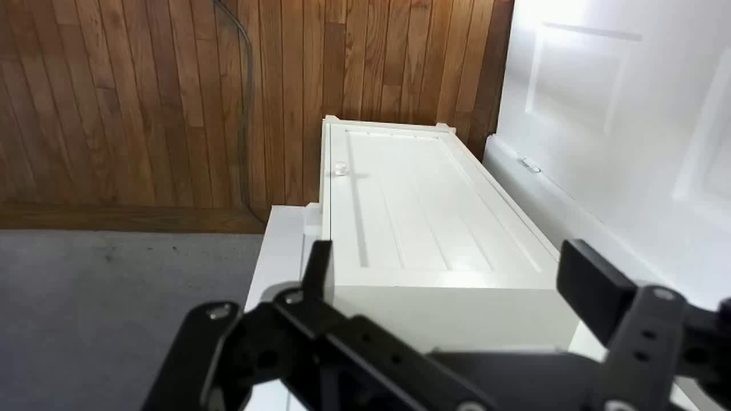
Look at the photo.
Q1. distance from camera to the point at [223, 257]?
A) 577 centimeters
B) 293 centimeters
C) 1134 centimeters
D) 149 centimeters
A1. D

Q2. Looking at this photo, what's the depth of the point at [523, 140]?
A) 339 centimeters
B) 195 centimeters
C) 112 centimeters
D) 590 centimeters
A2. C

Q3. How far away does the point at [648, 293] sit from the point where this was shot?
A) 12 centimeters
B) 20 centimeters
A3. A

Q4. What's the camera's distance to the point at [69, 105]?
A) 175 centimeters
B) 120 centimeters
A4. B

Q5. How far back from the lens is the point at [513, 119]?
A) 119 centimeters
B) 61 centimeters
A5. A

Q6. How far does the camera sit from the point at [169, 62]?
A) 71 centimeters
B) 117 centimeters
A6. B

Q7. What distance is there between the point at [513, 119] and the point at [648, 293]?
A) 116 centimeters
B) 75 centimeters
C) 179 centimeters
A7. A

